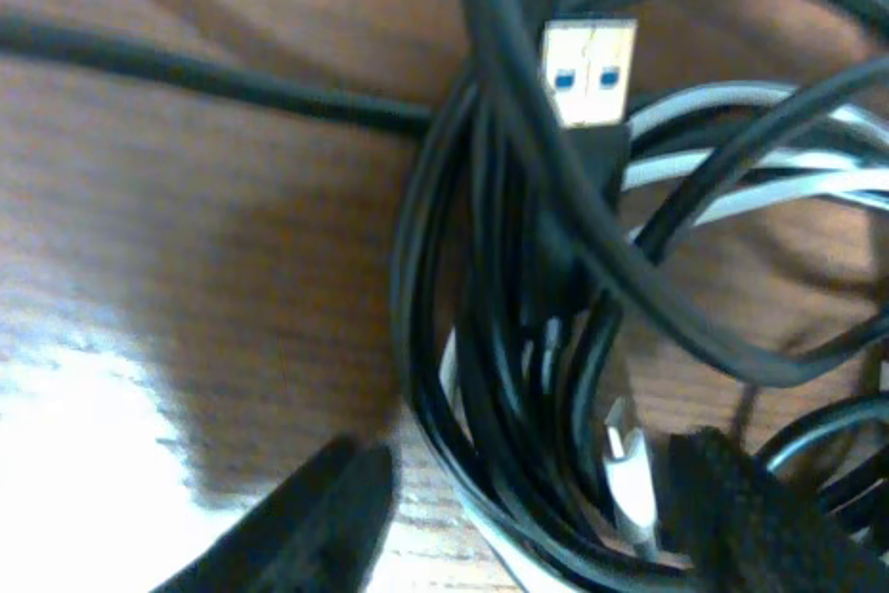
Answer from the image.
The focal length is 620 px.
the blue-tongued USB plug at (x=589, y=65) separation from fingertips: 6 centimeters
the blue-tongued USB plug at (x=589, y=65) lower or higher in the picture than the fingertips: higher
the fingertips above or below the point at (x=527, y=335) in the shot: below
